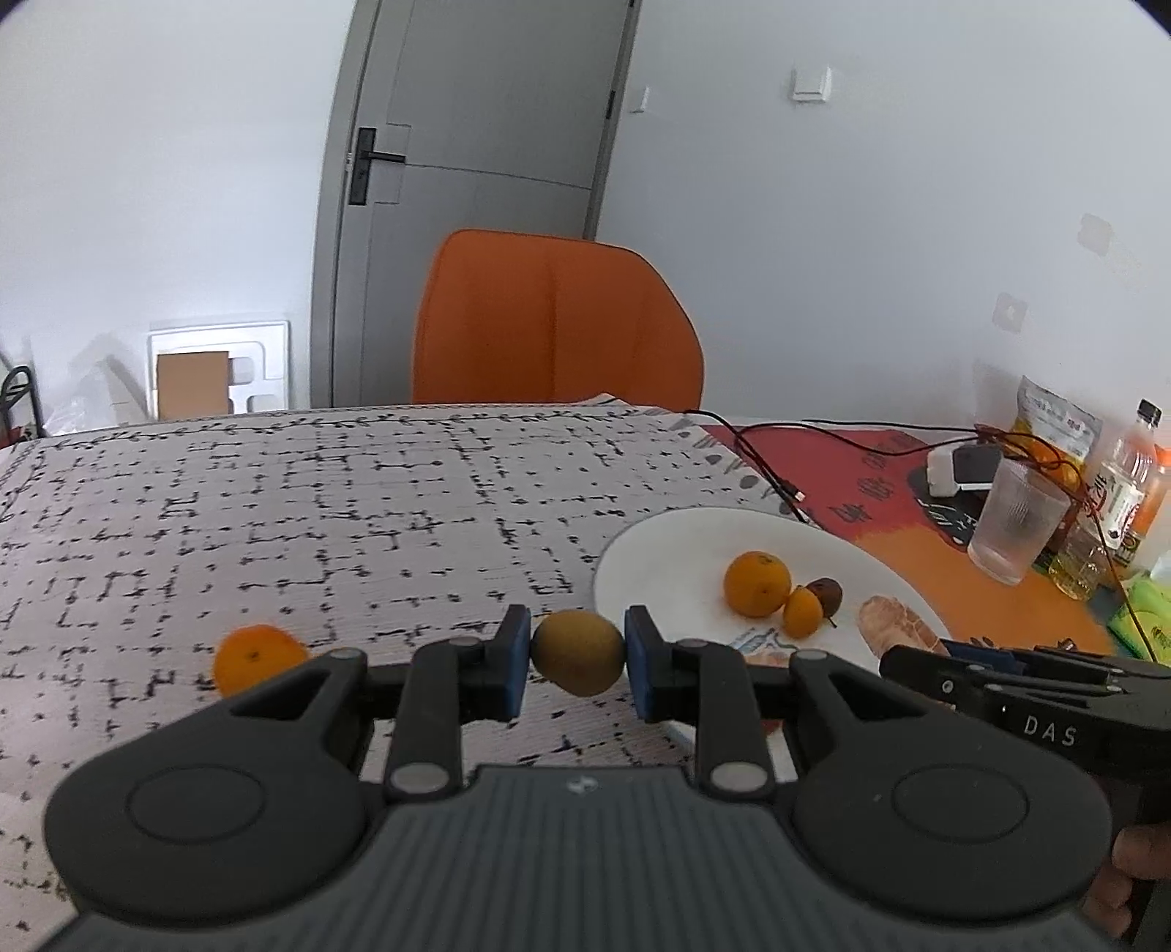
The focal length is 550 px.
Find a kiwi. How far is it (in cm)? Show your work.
Pixel: (575, 649)
Edge pixels: (557, 684), (600, 616)
Span in pixels = √((600 − 557)² + (684 − 616)²) = 80 px
Physical span ≈ 2.0 cm
Distance = focal length × physical span / span in pixels = 550 × 2.0 / 80 = 13.8 cm
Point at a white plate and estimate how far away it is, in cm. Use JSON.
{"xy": [668, 563], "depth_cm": 29.4}
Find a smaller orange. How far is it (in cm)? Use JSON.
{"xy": [254, 652], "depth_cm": 17.3}
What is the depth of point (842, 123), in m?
0.791
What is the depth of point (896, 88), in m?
0.662
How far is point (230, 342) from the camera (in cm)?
130.8
